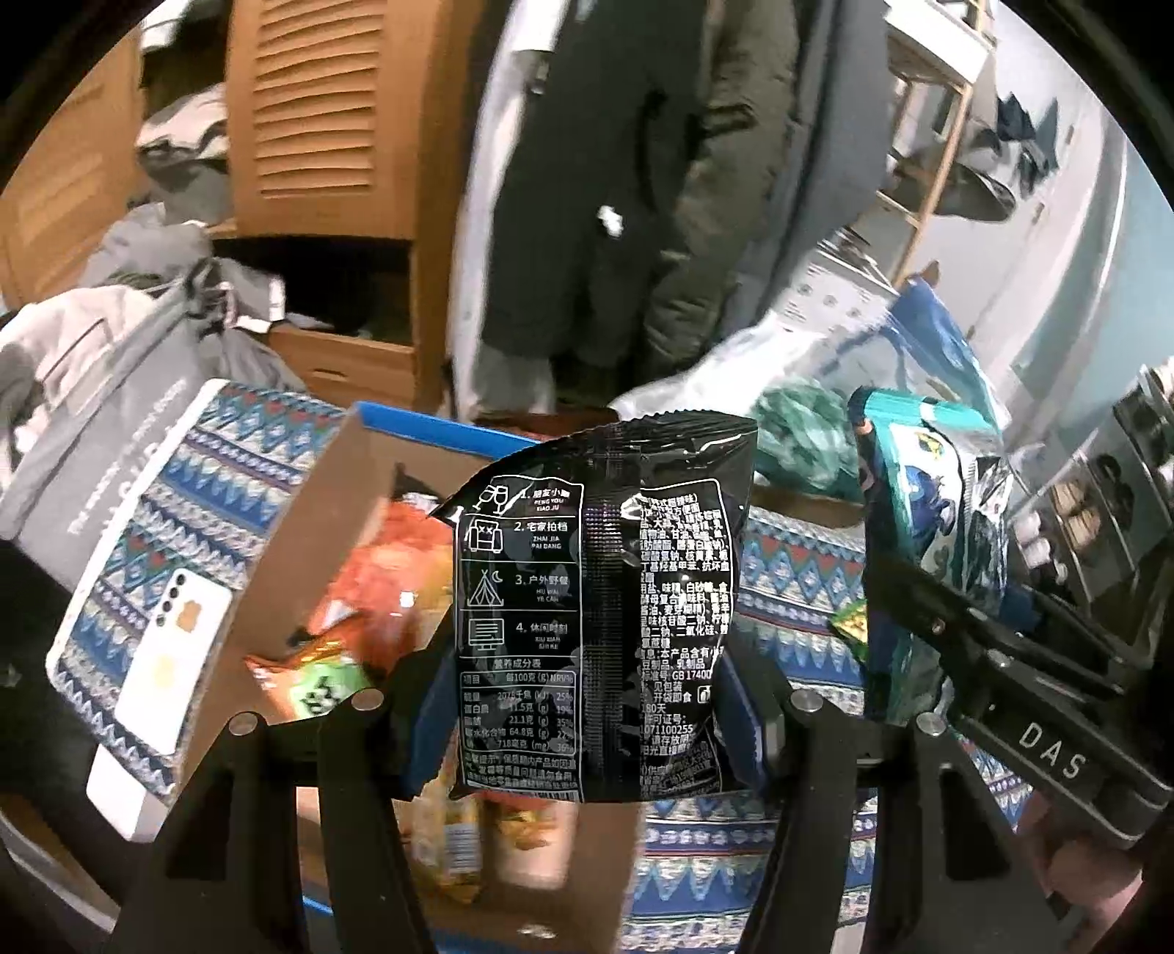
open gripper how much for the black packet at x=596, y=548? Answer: ~64mm
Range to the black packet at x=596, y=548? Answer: ~100mm
